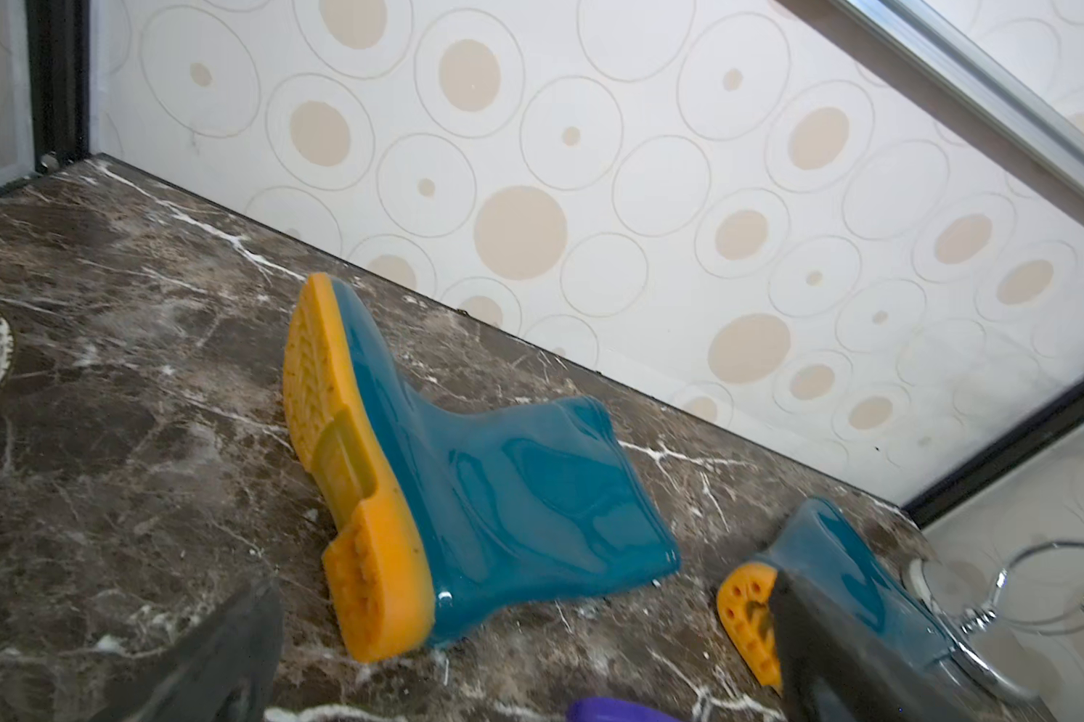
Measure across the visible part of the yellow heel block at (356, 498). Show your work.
Real span ≈ 21.7 cm
Opposite edges: (299, 297), (400, 652)
Span in pixels = √((400 − 299)² + (652 − 297)²) = 369 px
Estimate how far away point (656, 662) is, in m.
0.349
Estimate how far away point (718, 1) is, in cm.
42.8
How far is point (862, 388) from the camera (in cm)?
66.8
